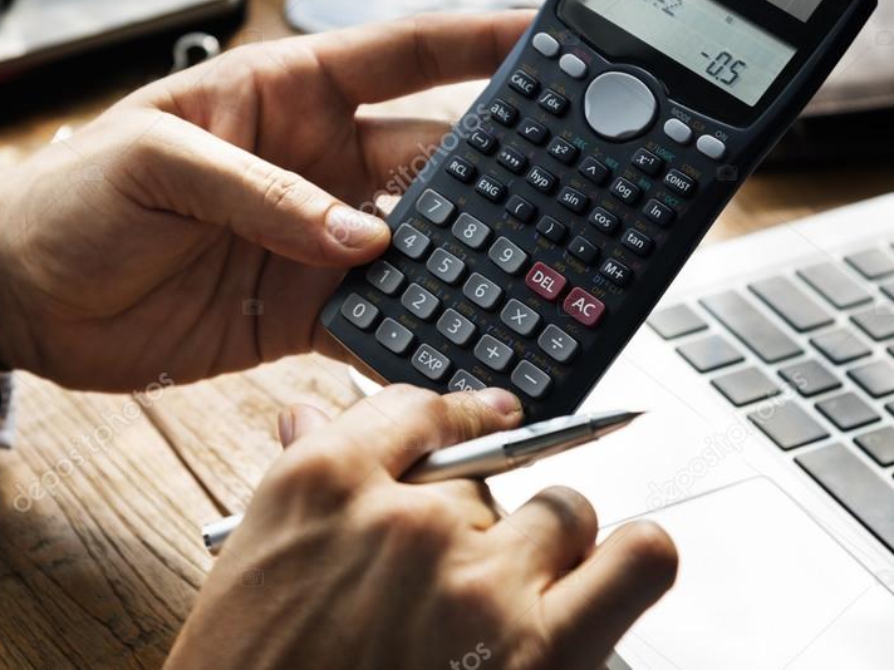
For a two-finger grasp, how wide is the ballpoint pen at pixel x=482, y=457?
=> My estimate is 0.010 meters.
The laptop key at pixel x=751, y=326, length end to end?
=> 0.031 meters or so.
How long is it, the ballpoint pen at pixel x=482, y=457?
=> It's about 0.113 meters long.
